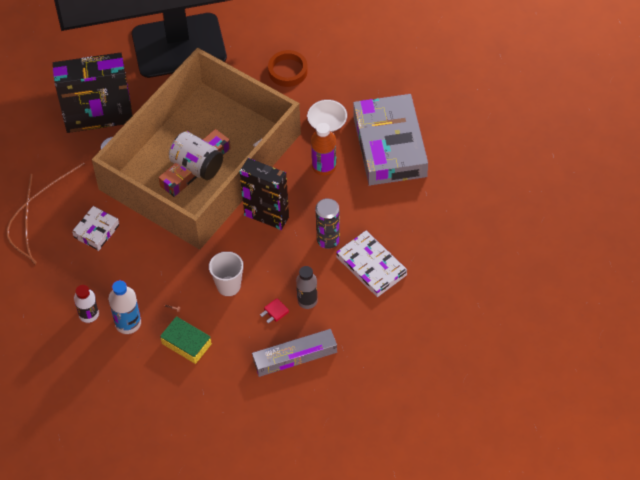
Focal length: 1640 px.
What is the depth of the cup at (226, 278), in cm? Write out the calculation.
Actual span ≈ 9.6 cm
Opposite edges: (226, 252), (226, 295)
Span in the image = 295 - 252 = 43 px
Distance from the camera = focal length · actual span / span in the image = 1640 · 9.6 / 43 = 366.1 cm
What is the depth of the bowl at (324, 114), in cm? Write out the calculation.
Actual span ≈ 9.4 cm
Opposite edges: (308, 111), (346, 118)
Span in the image = √((346 - 308)² + (118 - 111)²) = 39 px
Distance from the camera = focal length · actual span / span in the image = 1640 · 9.4 / 39 = 395.3 cm
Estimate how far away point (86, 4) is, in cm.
389.9
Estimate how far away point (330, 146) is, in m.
3.793
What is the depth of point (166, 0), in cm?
394.8
